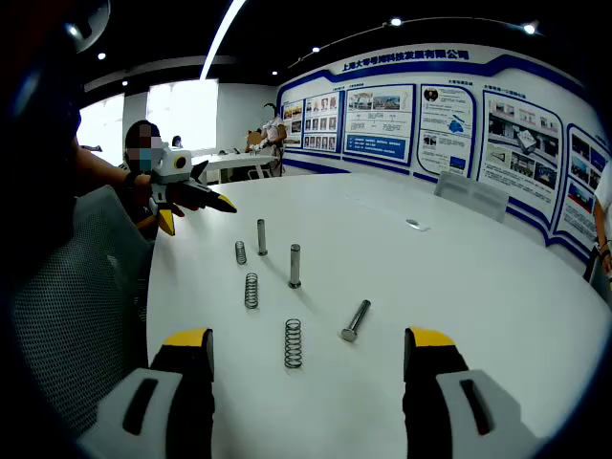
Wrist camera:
In this picture, how far from the camera is the spot at pixel (404,275), in inches?
Answer:
11.2 inches
need distance the spot at pixel (257,395) to the spot at pixel (180,268)
Report lengths in inches.
Answer:
9.0 inches
Looking at this photo, what's the depth of the spot at pixel (386,85), in inches?
Answer:
74.6 inches
Depth reading at the spot at pixel (257,395), in inches?
Answer:
4.9 inches
What distance is there between the spot at pixel (404,275) and the spot at pixel (169,270), in inches?
Answer:
14.4 inches
